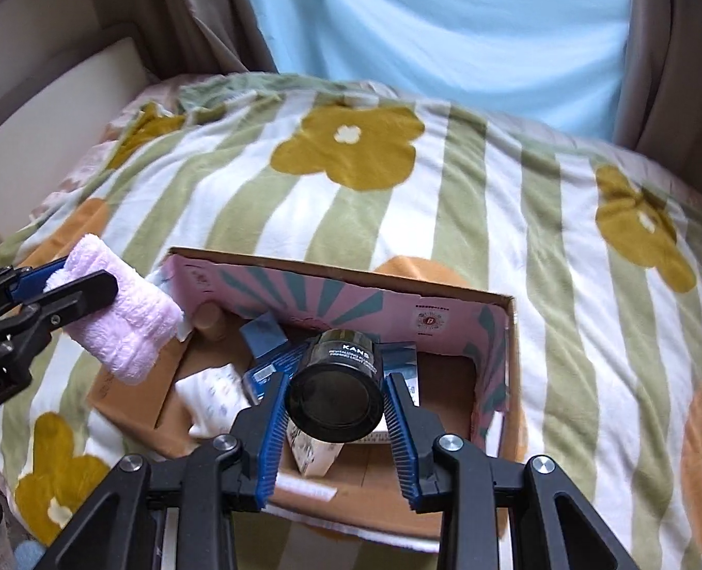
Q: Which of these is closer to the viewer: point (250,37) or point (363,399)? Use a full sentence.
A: Between point (250,37) and point (363,399), the lens is nearest to point (363,399).
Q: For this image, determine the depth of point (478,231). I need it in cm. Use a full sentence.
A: Along the camera's viewing axis, point (478,231) is 38.6 cm out.
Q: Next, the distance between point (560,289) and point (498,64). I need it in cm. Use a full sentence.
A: The straight-line distance between point (560,289) and point (498,64) is 69.8 cm.
